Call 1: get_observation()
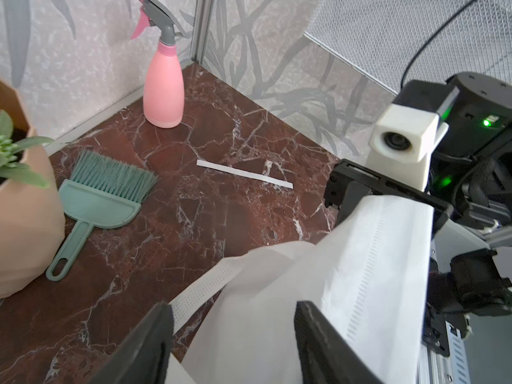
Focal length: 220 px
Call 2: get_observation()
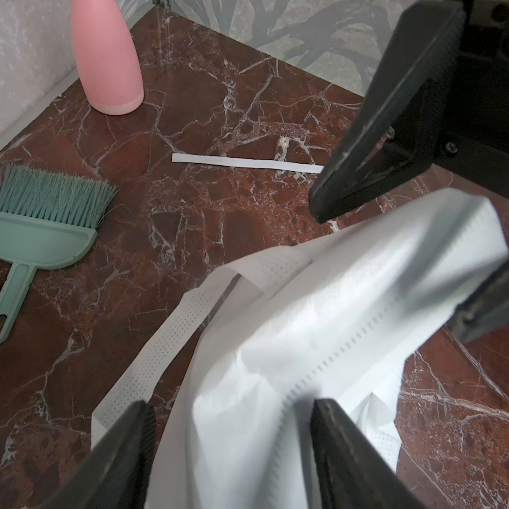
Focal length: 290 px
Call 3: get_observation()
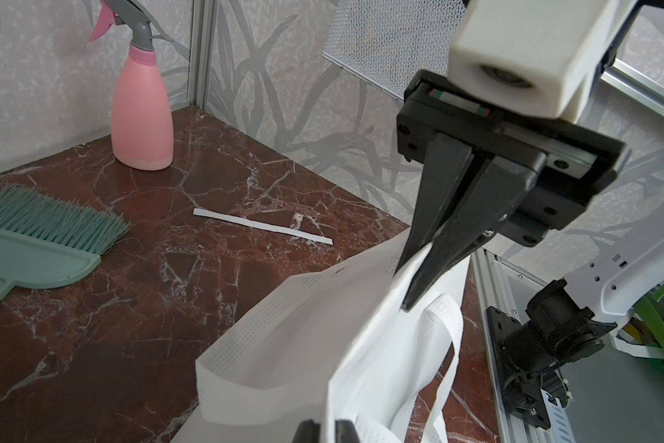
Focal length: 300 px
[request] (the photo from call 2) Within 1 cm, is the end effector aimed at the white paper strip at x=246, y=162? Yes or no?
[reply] no
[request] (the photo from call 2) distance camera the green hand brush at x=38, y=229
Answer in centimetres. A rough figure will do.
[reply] Roughly 33 cm from the viewpoint.
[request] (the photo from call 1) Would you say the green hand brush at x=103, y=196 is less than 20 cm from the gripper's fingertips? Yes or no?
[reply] no
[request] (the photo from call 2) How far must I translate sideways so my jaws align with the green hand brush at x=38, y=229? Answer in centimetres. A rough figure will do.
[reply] 22 cm left to line up with the green hand brush at x=38, y=229.
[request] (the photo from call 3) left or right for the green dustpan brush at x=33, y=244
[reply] The green dustpan brush at x=33, y=244? left.
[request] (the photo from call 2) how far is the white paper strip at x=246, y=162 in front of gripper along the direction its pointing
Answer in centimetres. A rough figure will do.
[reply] Looks like 37 cm.
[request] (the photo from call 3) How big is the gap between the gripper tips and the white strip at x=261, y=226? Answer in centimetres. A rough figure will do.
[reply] 43 cm, roughly.
